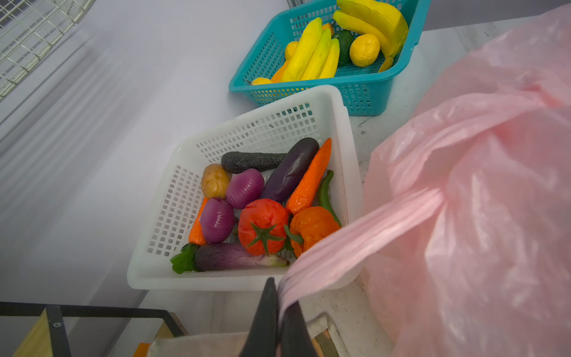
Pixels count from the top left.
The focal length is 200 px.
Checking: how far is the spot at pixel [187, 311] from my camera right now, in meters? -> Around 0.346 m
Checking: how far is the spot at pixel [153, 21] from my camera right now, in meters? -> Around 0.344 m
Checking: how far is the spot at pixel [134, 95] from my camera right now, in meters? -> Around 0.351 m
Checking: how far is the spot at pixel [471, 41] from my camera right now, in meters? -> Around 0.347 m
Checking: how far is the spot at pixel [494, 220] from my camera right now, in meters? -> Around 0.062 m
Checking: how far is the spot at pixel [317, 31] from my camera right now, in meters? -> Around 0.379 m
